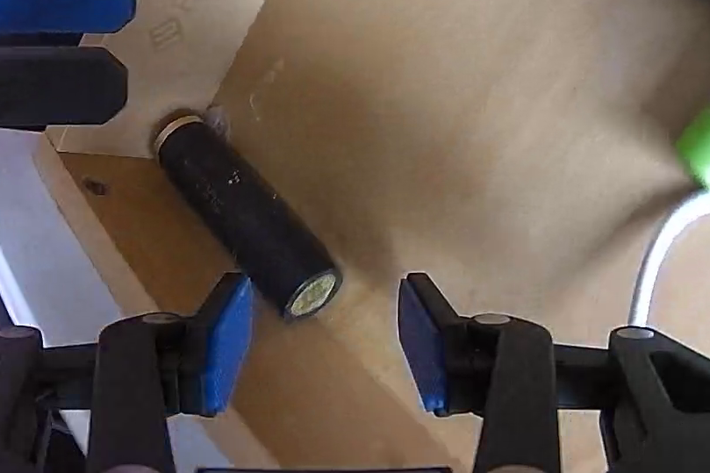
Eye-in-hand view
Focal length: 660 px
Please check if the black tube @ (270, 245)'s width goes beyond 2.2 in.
no

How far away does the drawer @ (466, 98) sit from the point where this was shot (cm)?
Maybe 18.9 cm.

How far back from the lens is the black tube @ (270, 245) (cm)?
19.0 cm, roughly.

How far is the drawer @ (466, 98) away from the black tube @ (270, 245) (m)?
I get 0.072 m.

